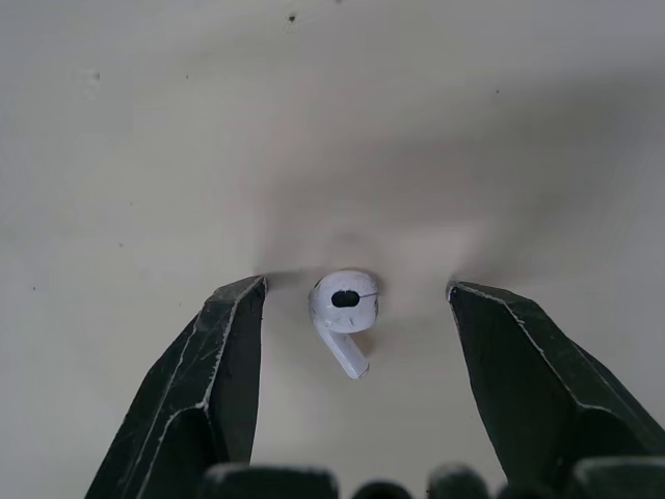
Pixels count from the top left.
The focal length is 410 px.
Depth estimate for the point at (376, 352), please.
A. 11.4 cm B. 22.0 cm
A
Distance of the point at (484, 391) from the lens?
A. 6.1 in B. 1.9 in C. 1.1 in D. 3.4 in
D
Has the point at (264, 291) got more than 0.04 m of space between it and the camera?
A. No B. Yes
B
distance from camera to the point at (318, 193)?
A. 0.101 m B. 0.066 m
A
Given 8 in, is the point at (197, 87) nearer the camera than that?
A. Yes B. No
A
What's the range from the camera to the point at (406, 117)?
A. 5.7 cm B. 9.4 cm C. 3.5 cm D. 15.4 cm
B
